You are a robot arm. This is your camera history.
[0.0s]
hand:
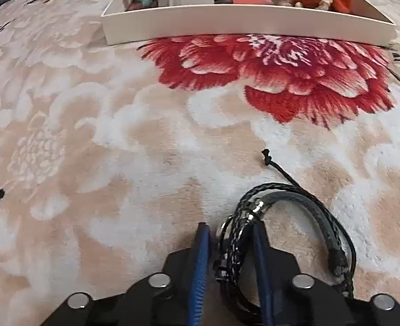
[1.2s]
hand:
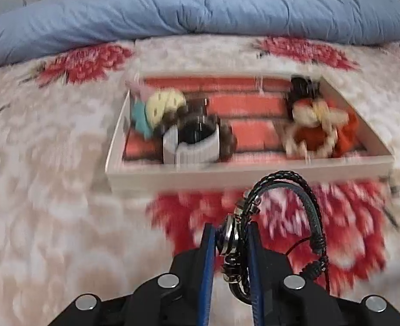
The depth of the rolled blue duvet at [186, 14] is 0.671m.
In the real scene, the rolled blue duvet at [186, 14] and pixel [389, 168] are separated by 0.644m, point to point.
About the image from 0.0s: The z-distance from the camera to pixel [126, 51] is 0.234m.
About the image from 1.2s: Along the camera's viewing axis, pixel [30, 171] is 0.288m out.
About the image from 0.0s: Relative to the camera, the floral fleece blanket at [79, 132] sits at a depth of 0.175m.
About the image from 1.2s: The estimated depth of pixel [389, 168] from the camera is 0.267m.
